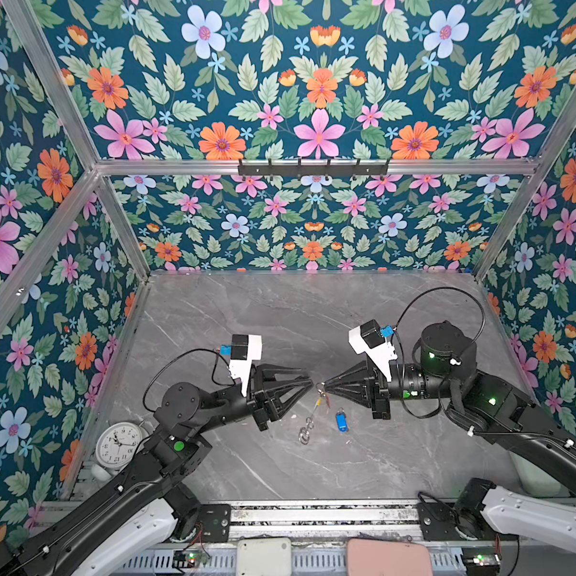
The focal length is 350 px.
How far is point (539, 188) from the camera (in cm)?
98.4
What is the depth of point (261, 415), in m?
0.537
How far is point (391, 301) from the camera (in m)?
1.153
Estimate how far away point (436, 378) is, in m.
0.529
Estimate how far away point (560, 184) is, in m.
0.899
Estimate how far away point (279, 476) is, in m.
0.822
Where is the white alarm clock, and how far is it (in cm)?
(117, 442), 82.6 cm
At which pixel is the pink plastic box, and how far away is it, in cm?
(361, 554), 70.2 cm
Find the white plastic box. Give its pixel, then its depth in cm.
(252, 554), 70.5 cm
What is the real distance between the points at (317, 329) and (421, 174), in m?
0.537
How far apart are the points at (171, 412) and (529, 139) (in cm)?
105.8
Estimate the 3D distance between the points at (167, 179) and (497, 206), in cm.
98.1
